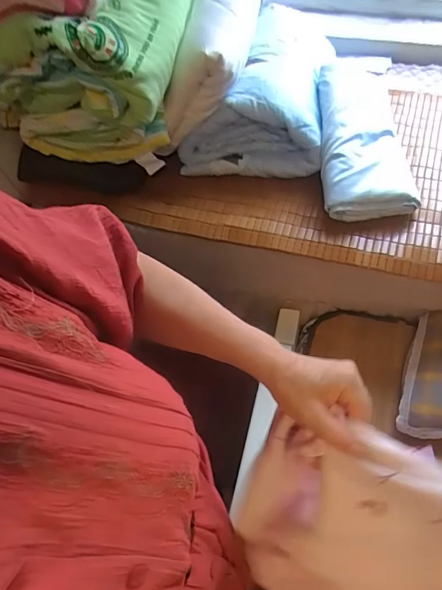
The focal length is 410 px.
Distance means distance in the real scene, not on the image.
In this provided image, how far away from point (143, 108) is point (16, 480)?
0.710m

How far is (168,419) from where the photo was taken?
0.308 metres

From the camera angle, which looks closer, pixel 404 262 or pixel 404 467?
pixel 404 467

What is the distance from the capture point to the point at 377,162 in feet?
2.653

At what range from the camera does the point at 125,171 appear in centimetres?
98.3

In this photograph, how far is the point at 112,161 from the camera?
0.976m

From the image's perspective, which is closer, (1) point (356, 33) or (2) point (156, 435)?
(2) point (156, 435)

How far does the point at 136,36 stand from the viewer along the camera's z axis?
0.789m

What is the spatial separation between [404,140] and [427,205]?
0.668 ft

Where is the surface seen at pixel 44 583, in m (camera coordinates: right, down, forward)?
(-0.091, 0.155, 0.214)

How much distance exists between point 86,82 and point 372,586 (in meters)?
0.874

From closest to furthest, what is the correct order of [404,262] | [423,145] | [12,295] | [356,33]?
[12,295], [404,262], [423,145], [356,33]

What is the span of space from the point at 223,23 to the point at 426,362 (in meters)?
0.784

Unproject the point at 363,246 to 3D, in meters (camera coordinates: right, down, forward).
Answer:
(0.301, -0.090, 0.814)

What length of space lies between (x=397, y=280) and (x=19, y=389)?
73.1 cm

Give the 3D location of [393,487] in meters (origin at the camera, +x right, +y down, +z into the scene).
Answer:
(0.160, 0.179, 0.329)

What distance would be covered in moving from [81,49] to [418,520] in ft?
2.674

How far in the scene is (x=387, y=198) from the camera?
76.7 centimetres

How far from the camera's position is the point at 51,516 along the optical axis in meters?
0.229

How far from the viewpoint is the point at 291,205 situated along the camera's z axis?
0.874 m

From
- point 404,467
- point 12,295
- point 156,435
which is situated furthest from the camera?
point 404,467

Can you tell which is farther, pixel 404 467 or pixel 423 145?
pixel 423 145

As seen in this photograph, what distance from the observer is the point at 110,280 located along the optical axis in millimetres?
378
